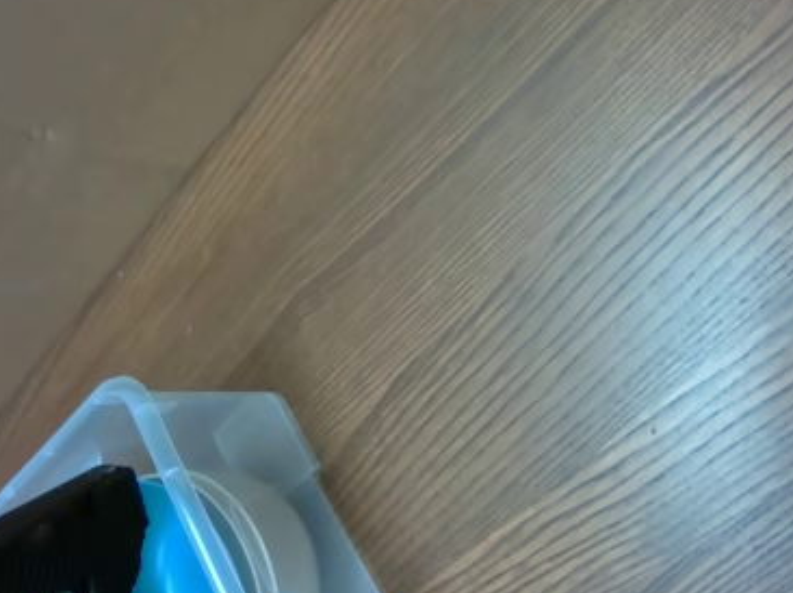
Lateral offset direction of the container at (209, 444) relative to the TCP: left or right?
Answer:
left
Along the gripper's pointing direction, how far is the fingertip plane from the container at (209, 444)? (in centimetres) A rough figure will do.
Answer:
31
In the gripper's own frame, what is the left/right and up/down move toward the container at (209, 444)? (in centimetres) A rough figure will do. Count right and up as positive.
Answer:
[-18, -25]
